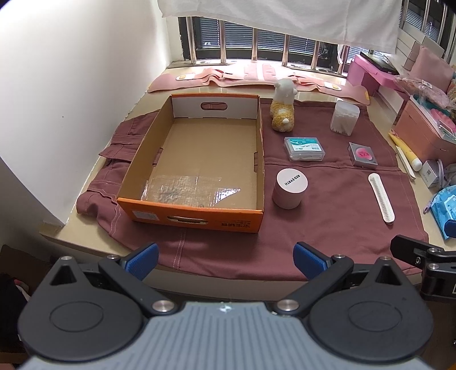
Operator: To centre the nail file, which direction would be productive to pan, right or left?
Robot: right
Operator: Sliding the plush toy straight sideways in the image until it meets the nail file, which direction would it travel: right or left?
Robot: right
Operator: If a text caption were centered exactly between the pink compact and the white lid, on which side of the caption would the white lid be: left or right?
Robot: left
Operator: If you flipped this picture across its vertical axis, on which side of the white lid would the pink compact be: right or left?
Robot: left
